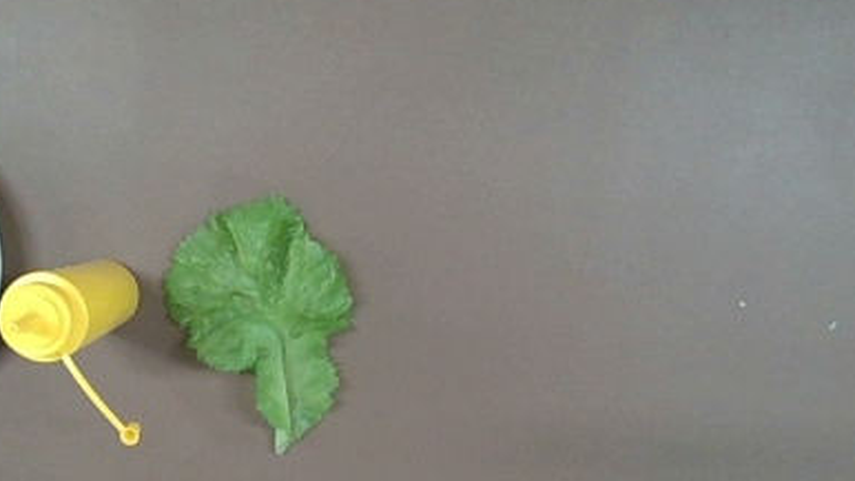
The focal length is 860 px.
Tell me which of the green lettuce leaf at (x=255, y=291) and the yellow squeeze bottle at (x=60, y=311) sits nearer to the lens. The yellow squeeze bottle
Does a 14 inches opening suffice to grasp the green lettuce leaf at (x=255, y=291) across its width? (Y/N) Y
